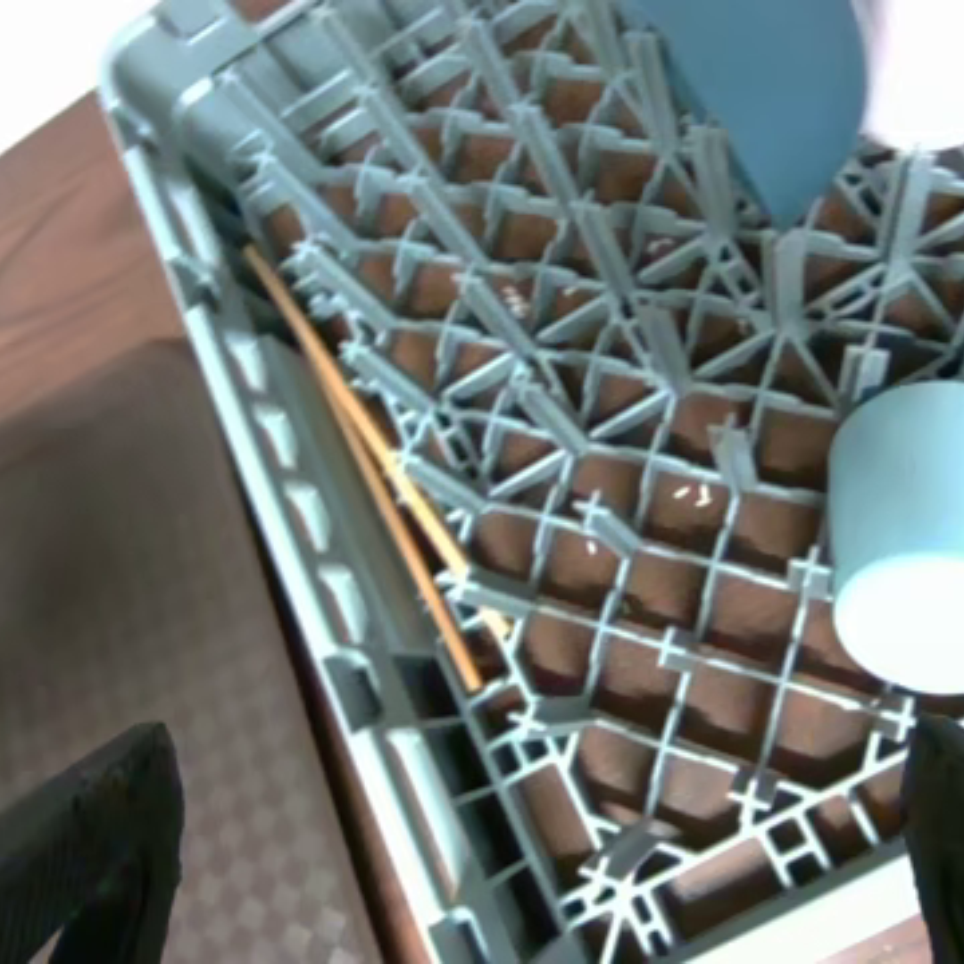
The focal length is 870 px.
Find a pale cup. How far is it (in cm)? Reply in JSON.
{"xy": [938, 523], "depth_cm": 25.3}
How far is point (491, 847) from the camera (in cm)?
33.6
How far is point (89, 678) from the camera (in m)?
0.446
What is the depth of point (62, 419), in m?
0.488
